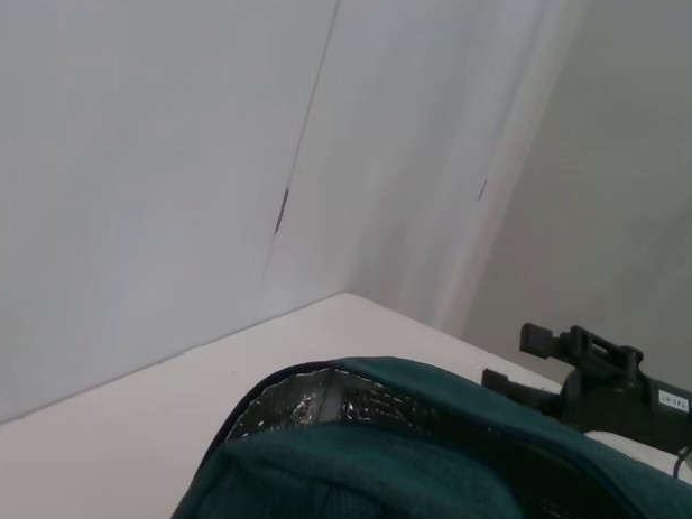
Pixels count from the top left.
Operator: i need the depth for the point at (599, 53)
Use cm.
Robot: 147.8 cm
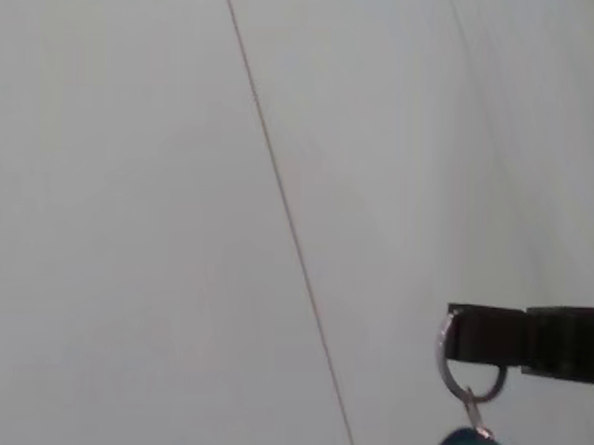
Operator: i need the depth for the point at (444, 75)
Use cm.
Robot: 101.4 cm
